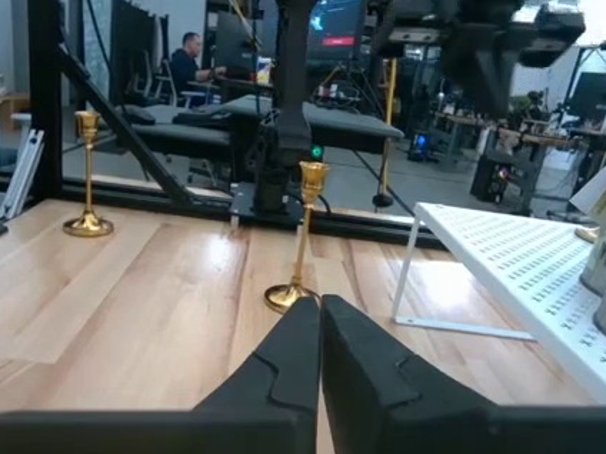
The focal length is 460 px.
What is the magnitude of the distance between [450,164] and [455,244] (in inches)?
185.43

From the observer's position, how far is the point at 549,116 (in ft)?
13.825

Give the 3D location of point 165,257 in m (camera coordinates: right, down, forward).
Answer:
(-0.177, 0.039, 0.587)

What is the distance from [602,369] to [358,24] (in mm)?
1049

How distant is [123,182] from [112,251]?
0.264 meters

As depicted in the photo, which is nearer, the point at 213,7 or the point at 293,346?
the point at 293,346

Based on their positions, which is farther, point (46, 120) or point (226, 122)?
point (226, 122)

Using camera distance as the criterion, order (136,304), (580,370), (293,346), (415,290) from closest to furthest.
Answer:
(293,346) < (580,370) < (136,304) < (415,290)

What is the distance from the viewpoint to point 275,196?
2.503 feet

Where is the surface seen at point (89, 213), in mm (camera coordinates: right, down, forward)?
(-304, -19, 645)

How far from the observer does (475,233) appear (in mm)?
413

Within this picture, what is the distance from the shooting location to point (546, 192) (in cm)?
458.8

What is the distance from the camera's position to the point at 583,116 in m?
4.226

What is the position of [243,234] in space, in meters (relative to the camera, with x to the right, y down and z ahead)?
(-0.092, 0.012, 0.711)

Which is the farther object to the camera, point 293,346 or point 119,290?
point 119,290

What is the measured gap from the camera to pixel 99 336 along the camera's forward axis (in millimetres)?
408

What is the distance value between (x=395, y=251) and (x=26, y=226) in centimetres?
54.3

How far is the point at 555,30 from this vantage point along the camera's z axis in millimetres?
422

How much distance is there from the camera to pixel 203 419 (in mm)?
35

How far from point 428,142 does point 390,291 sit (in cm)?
450.1

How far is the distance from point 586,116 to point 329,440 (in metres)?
4.734

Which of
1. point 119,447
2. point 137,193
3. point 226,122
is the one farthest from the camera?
point 226,122

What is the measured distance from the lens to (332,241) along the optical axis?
748 millimetres
